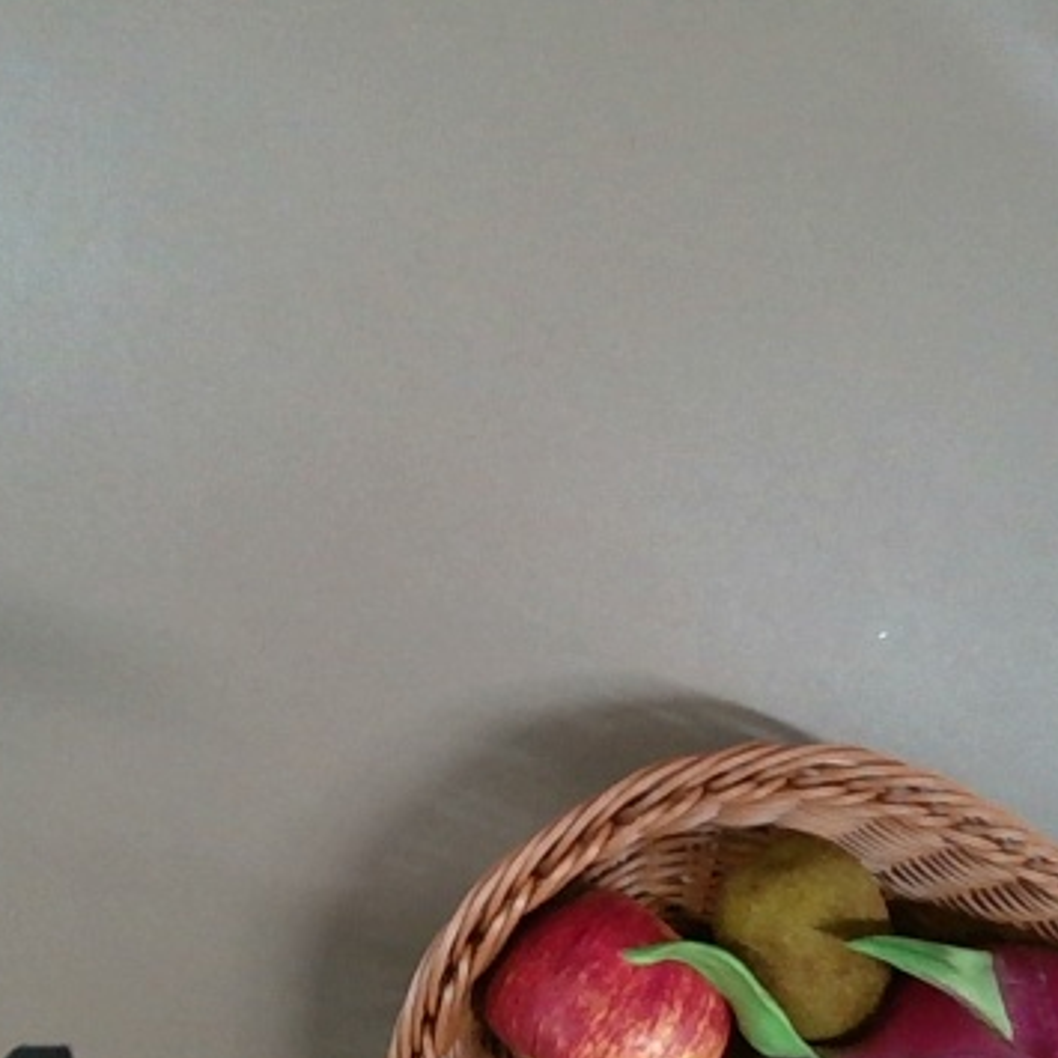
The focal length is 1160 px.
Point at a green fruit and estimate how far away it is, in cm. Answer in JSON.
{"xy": [800, 898], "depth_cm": 36.2}
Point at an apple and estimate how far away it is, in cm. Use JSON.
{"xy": [630, 1038], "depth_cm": 33.1}
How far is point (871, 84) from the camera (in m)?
0.380
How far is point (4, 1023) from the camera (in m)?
0.401
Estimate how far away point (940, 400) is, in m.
0.398
